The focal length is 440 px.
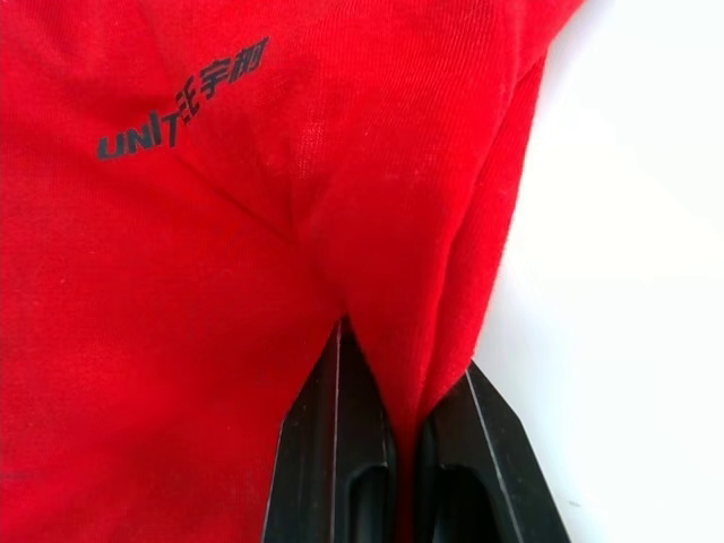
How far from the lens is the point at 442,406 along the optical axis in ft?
0.207

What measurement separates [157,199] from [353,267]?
0.071 metres

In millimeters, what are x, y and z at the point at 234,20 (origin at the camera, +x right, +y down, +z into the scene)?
(-30, -58, 102)

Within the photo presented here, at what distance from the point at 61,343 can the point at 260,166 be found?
0.218 ft

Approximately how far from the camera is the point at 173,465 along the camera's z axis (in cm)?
9.9

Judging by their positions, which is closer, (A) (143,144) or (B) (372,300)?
(B) (372,300)

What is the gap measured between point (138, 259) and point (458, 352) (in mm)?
87

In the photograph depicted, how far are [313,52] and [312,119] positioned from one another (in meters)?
0.014

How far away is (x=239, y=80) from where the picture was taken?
9.7 centimetres

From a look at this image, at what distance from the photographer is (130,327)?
0.107 m

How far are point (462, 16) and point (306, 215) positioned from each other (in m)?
0.043

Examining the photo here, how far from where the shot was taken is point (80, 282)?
0.368 feet

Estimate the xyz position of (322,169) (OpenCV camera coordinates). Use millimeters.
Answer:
(-7, -18, 79)

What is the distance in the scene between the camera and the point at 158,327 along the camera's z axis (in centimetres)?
10.7

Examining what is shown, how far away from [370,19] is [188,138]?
5.8 centimetres

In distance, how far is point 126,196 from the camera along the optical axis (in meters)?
0.118

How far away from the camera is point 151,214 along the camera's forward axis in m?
0.116

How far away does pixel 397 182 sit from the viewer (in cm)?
6.6

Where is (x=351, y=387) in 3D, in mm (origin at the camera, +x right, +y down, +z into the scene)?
(-2, 17, 64)
